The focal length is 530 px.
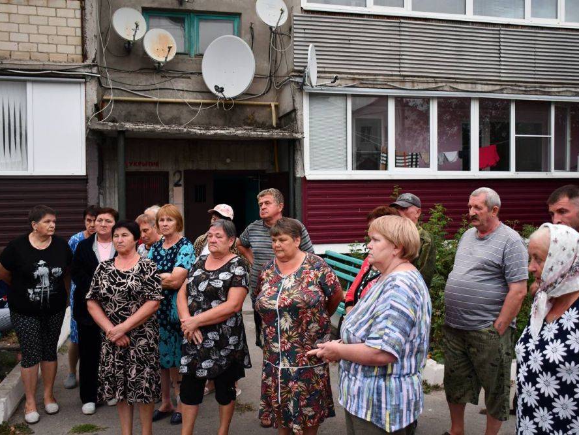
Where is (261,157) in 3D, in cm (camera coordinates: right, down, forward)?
(-62, -130, 1166)

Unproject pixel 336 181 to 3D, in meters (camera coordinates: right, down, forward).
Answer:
(0.92, -0.69, 10.33)

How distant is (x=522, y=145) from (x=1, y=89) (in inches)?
398

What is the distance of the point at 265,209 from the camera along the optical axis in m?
4.73

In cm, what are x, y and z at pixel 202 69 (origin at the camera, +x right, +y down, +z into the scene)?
(-169, -287, 1041)

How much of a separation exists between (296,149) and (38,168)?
455cm

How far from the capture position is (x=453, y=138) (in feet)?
36.1

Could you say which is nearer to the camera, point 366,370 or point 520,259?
point 366,370

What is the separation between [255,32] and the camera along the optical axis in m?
11.1

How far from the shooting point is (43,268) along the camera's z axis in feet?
15.5

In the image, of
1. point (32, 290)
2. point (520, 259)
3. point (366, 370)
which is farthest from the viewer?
point (32, 290)

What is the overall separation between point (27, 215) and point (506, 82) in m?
9.56

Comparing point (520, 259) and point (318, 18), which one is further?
point (318, 18)

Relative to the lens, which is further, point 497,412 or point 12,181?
point 12,181

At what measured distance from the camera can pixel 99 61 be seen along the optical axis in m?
10.4

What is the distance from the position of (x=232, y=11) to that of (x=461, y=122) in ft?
17.3

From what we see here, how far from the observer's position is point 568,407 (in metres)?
2.43

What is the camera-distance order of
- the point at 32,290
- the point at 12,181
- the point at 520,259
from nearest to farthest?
the point at 520,259, the point at 32,290, the point at 12,181

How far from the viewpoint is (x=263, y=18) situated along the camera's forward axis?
10.1m

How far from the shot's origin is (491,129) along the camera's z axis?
11152mm

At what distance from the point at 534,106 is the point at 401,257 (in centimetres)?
1000

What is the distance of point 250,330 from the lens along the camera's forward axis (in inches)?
301

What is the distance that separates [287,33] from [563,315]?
9.28 meters
